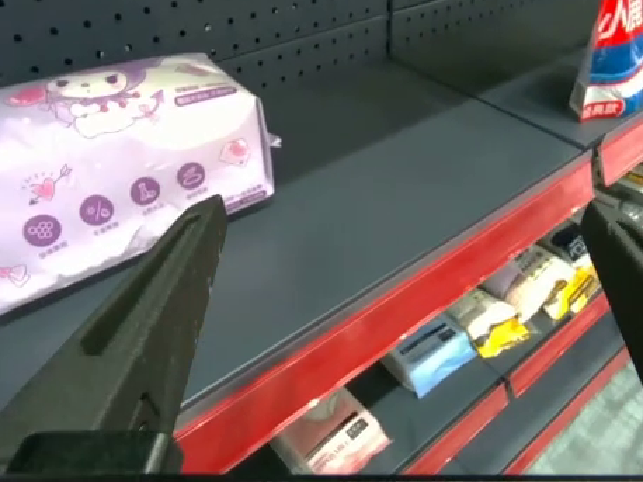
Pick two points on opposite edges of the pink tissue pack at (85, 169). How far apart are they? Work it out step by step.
Real size: about 12.2 cm
Endpoints: (47, 79), (124, 259)
Size in the image = sqrt((124 - 47)^2 + (259 - 79)^2) = 196 px
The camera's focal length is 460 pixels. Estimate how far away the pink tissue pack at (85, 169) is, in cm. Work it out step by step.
Depth = focal length * real size / size in the image = 460 * 12.2 / 196 = 28.6 cm
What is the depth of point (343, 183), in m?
0.404
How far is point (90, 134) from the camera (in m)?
0.278
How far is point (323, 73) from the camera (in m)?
0.565
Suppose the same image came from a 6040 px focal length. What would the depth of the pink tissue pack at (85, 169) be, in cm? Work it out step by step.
Depth = focal length * real size / size in the image = 6040 * 12.2 / 196 = 376.0 cm
